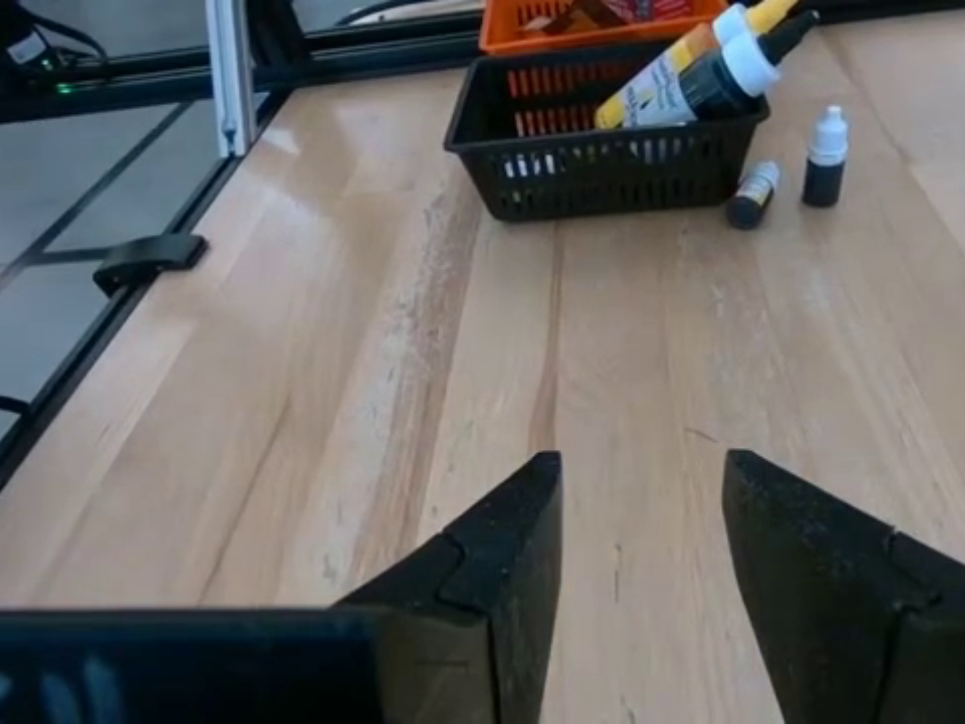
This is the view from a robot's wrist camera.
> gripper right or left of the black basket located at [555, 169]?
Right
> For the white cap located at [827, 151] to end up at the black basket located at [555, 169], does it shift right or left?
Left
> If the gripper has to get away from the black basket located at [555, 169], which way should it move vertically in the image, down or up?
Down
